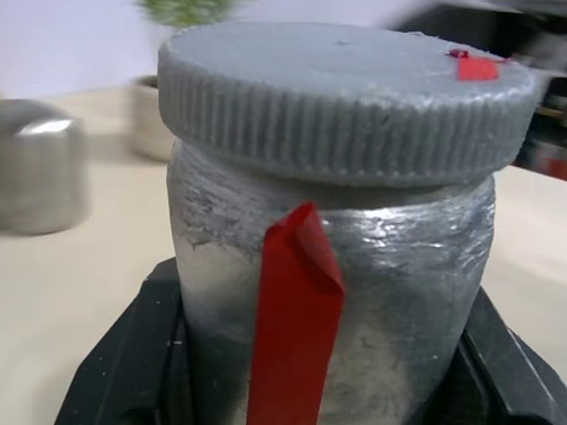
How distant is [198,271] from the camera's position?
0.063m

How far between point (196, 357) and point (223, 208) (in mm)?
24

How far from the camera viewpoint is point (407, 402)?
0.065m

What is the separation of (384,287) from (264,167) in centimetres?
2.0

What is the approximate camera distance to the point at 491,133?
0.056 m

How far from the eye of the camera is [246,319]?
6.0 cm

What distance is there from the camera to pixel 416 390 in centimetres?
6.4

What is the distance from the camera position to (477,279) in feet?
0.211

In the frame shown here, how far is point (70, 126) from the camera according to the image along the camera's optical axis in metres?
0.377

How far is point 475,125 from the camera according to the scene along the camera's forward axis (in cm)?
5.5

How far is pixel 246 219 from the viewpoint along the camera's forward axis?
0.058 meters

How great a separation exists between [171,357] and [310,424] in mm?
20

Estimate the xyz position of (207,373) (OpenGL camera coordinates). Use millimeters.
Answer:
(-11, -23, -67)

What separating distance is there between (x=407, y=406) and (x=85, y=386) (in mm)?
43

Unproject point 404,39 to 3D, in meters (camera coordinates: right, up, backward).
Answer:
(0.019, 0.028, -0.078)

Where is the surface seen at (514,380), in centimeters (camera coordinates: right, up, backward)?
(3.0, -2.2, -6.1)
